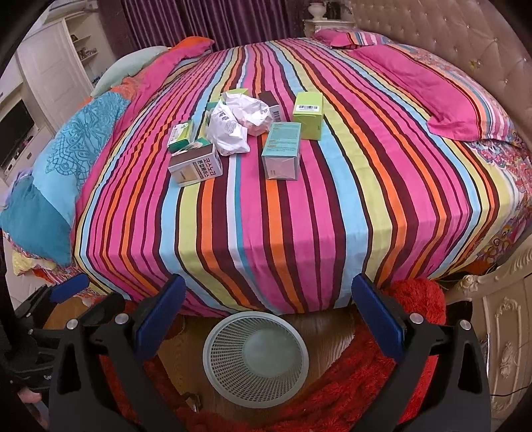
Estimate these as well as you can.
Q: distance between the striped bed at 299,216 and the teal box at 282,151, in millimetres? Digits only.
88
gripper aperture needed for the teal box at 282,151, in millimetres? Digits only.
49
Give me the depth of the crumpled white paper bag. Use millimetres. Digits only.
305
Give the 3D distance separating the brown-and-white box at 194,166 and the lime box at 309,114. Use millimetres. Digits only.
199
